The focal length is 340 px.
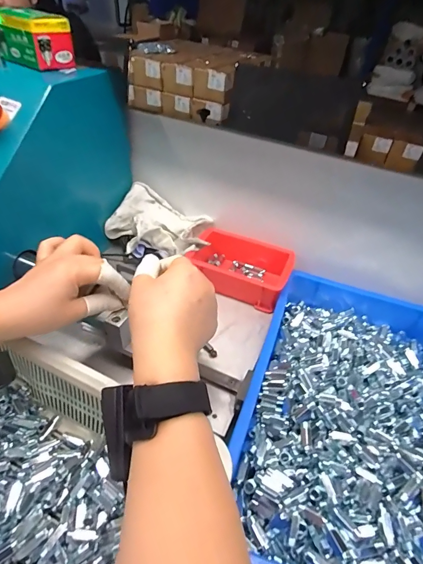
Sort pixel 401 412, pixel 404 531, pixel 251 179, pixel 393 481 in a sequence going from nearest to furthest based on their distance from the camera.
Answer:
pixel 404 531, pixel 393 481, pixel 401 412, pixel 251 179

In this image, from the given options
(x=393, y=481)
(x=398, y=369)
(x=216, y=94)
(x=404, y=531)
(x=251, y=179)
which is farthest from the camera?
(x=216, y=94)

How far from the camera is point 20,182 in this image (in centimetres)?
53.1

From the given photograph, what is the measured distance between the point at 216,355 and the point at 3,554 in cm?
26.4

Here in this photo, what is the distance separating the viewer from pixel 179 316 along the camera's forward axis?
27.1cm

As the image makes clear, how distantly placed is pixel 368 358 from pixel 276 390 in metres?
0.14

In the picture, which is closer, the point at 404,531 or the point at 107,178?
the point at 404,531

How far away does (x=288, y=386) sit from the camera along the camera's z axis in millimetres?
382

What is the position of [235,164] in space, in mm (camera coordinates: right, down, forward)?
(36, -171, 498)

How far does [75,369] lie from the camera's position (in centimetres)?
35.0

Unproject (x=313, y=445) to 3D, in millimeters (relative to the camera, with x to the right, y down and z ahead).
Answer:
(107, 170, 359)

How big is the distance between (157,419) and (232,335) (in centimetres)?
24.6

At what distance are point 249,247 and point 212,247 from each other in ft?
0.20

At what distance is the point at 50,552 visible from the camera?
29.5cm

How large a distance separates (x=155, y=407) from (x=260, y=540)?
17.9cm

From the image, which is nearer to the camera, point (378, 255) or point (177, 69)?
point (378, 255)

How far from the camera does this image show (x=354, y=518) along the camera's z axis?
1.001ft

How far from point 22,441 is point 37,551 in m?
0.10

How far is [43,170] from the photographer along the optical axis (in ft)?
1.74

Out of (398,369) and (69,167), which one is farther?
(69,167)

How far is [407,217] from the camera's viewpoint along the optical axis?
0.45 meters

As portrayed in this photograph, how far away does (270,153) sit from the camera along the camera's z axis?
46.3 centimetres

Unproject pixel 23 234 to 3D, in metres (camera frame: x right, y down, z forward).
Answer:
(-0.315, -0.082, 0.586)
